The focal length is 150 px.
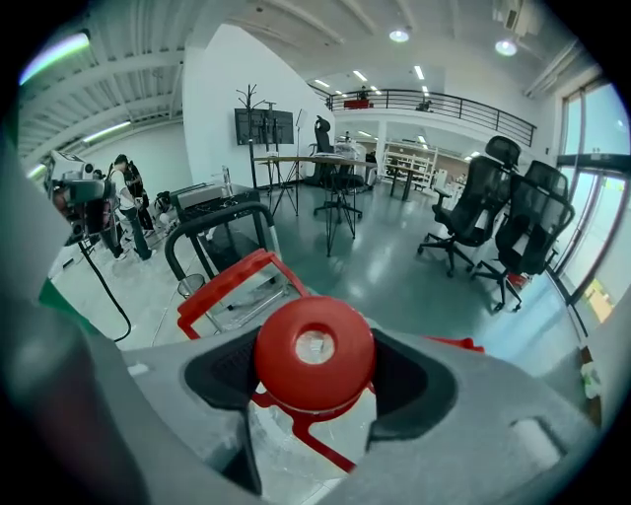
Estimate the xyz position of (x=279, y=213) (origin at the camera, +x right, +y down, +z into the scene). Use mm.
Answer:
(-524, -545, 2001)

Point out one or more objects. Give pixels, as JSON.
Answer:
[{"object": "water jug", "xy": [287, 438]}]

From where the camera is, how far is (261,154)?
8.567 ft

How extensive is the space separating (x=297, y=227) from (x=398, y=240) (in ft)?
3.828

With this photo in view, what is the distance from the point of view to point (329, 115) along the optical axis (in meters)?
3.457

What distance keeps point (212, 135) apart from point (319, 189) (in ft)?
7.794

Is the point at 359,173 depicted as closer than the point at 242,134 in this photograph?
No

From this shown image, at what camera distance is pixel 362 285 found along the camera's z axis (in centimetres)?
100.9

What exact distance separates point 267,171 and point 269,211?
109.84 inches

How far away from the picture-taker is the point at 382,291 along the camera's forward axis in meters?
0.968

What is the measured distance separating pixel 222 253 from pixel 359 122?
6508 millimetres

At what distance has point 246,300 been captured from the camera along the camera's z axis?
1192 millimetres

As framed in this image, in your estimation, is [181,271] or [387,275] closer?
[181,271]

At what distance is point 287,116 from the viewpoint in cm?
239.7

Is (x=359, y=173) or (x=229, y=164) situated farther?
(x=359, y=173)

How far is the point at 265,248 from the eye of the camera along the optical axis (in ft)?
3.759

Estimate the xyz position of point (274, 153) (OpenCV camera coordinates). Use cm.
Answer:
(-40.3, -94.2, 122.9)

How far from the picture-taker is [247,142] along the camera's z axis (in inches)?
87.68
